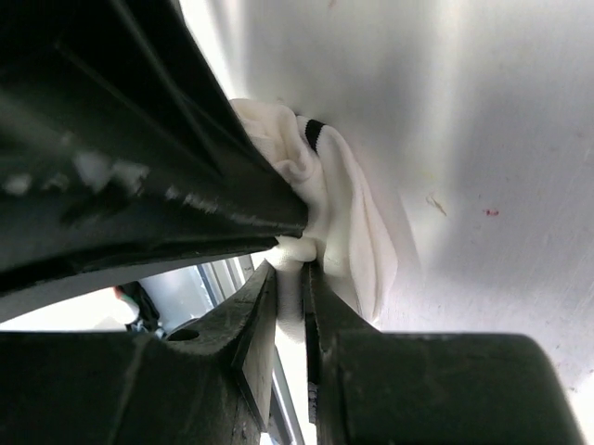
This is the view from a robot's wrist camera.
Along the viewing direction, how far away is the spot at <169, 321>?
About 637 millimeters.

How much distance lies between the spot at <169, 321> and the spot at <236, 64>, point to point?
I'd say 596 millimeters.

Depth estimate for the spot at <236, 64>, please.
The depth is 131 millimeters.

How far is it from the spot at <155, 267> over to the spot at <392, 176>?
It's about 67 millimeters.

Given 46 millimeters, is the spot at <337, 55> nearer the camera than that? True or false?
False.

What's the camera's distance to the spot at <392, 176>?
Close to 105 millimeters.

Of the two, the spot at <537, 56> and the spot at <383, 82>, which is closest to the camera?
The spot at <537, 56>, I think.

